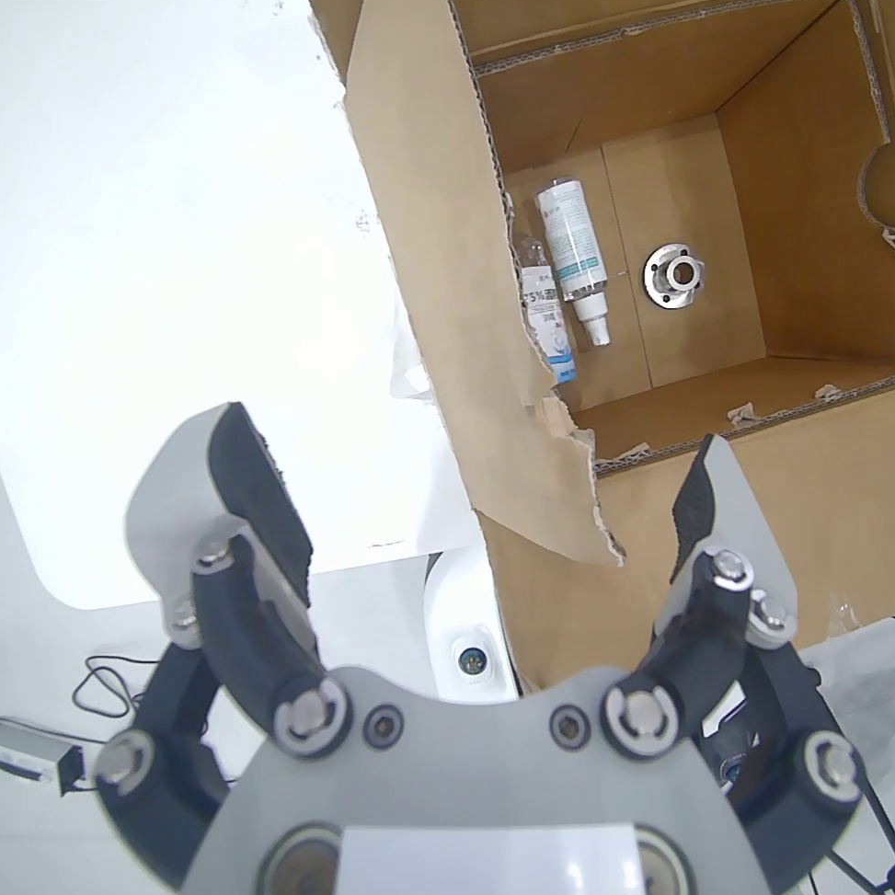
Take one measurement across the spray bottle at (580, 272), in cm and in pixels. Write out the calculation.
True span ~ 14.3 cm
Endpoints: (555, 179), (600, 345)
Span in pixels = sqrt((600 - 555)**2 + (345 - 179)**2) = 172 px
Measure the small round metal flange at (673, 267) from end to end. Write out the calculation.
True span ~ 5.8 cm
Endpoints: (673, 244), (673, 310)
Span in pixels = 310 - 244 = 66 px
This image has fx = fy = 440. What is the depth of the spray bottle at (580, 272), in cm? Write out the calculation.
Distance from the camera = focal length * true span / span in pixels = 440 * 14.3 / 172 = 36.6 cm
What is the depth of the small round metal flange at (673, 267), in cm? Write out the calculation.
Distance from the camera = focal length * true span / span in pixels = 440 * 5.8 / 66 = 38.7 cm
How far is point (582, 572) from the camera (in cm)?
24.5
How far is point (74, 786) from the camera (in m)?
1.07
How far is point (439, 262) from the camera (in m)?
0.19
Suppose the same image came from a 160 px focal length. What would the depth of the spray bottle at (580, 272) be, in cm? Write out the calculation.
Distance from the camera = focal length * true span / span in pixels = 160 * 14.3 / 172 = 13.3 cm
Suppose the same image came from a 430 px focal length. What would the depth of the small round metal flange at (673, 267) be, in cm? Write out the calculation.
Distance from the camera = focal length * true span / span in pixels = 430 * 5.8 / 66 = 37.8 cm
